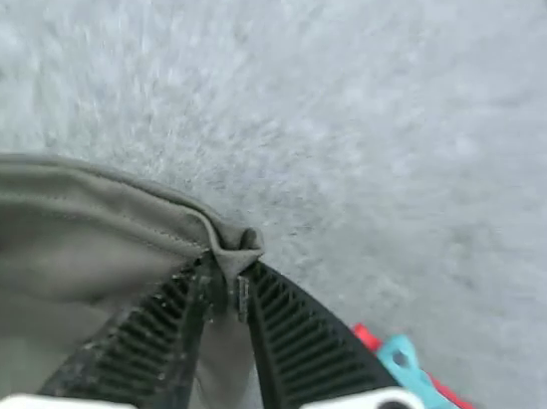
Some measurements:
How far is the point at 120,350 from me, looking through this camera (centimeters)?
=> 9.0 centimeters
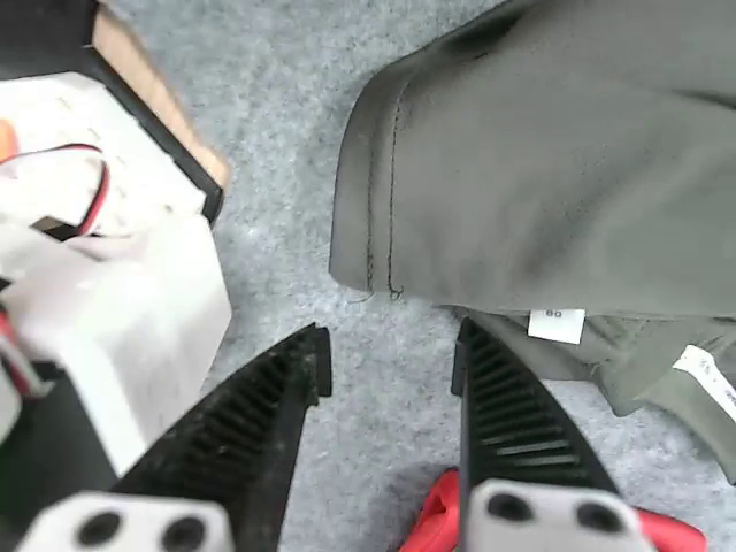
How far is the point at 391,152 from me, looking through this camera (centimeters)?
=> 17.5 centimeters
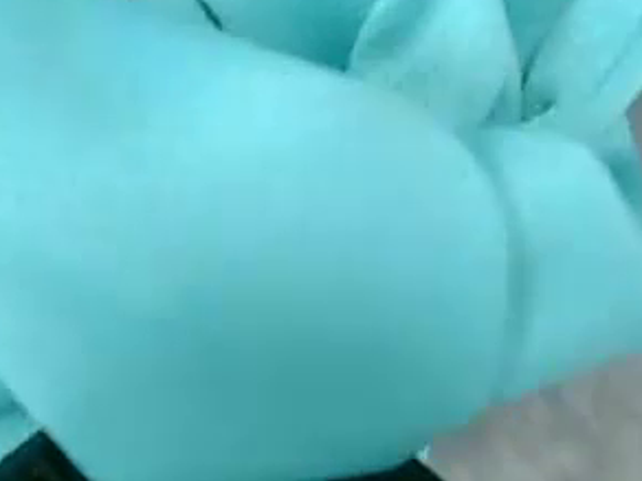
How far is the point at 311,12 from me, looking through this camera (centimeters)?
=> 12.8 centimeters
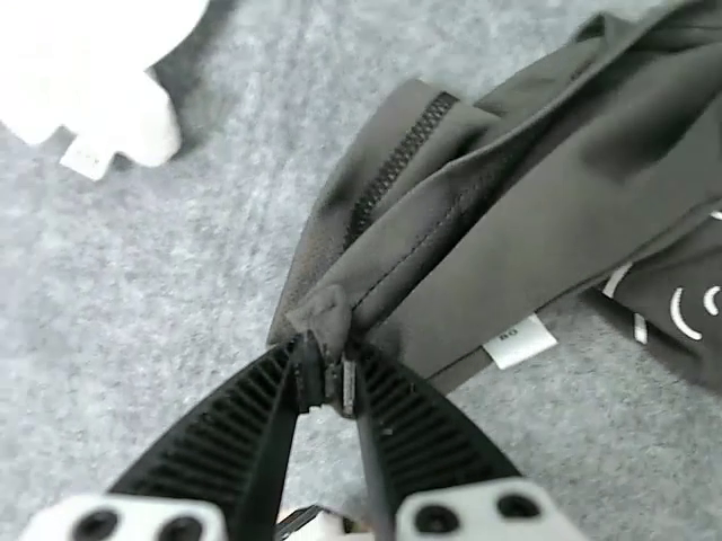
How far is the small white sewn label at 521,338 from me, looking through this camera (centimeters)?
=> 17.9 centimeters
